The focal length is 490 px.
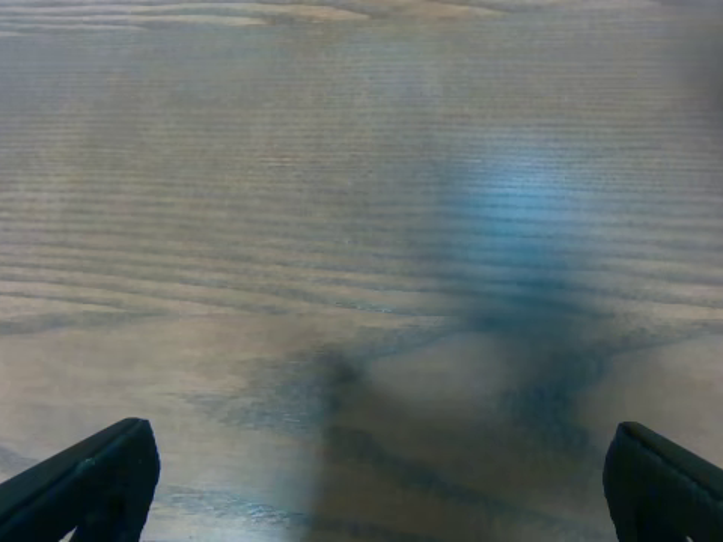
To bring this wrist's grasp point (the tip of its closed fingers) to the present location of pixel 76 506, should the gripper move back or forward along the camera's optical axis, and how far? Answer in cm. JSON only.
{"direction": "back", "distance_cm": 2.1}

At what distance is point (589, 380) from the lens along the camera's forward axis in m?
0.178

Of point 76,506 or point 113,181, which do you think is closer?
point 76,506

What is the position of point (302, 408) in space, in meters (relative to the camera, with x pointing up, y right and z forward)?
(-0.052, -0.022, 0.186)

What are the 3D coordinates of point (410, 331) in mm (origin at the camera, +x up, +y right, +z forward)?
(-24, 20, 194)

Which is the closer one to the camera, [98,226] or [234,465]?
[234,465]

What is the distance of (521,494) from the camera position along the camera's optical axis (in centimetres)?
16.5

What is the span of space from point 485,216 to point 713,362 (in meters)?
0.102

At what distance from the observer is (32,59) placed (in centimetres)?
29.4

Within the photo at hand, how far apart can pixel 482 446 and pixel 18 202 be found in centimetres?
24.6

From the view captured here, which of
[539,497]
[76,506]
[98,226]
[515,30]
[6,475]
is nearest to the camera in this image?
[76,506]

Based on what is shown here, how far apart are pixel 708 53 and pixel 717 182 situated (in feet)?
0.263

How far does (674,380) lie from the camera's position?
0.572 ft

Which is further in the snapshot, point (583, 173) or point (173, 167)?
point (173, 167)

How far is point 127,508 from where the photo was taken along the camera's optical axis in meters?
0.088

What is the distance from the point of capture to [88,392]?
0.199m

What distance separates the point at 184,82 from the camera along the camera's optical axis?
27.1 cm

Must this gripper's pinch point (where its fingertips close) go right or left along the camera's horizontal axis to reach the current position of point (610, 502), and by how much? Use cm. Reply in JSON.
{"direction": "right", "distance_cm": 4.6}

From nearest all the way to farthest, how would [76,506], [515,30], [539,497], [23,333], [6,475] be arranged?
1. [76,506]
2. [539,497]
3. [6,475]
4. [23,333]
5. [515,30]

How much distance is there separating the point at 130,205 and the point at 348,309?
12.1 cm

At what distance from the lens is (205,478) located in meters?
0.180

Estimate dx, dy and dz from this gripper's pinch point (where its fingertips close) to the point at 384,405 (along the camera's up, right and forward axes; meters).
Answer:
(-0.017, 0.007, 0.088)

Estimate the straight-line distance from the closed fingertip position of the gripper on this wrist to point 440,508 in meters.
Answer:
0.089

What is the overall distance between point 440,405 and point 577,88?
171 millimetres

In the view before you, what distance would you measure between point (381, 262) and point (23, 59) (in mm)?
257

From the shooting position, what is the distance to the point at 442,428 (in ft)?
0.582

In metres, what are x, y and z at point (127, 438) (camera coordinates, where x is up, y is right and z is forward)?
(-0.030, -0.042, 0.088)
